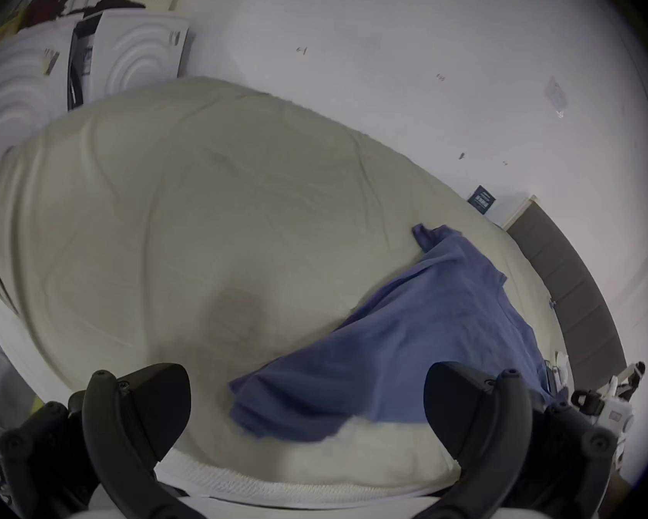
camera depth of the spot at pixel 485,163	96.2 cm.
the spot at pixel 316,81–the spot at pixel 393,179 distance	70.8 cm.
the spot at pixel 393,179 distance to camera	57.2 cm.
